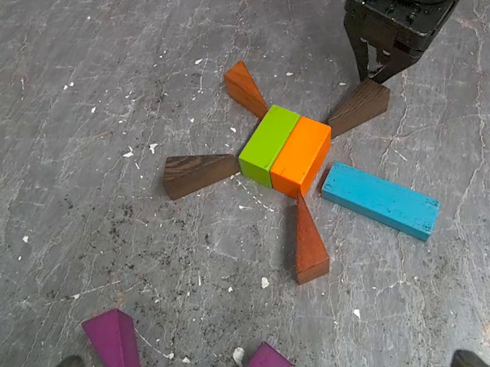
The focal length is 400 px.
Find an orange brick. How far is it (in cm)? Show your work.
Location: (305, 151)
Endpoints: (283, 192), (318, 122)
Size in the image = sqrt((318 - 283)^2 + (192 - 122)^2) = 78 px
True size ≈ 6.5 cm
Depth = focal length * true size / size in the image = 400 * 6.5 / 78 = 33.3 cm
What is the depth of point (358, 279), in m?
0.301
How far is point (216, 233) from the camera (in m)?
0.333
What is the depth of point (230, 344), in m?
0.287
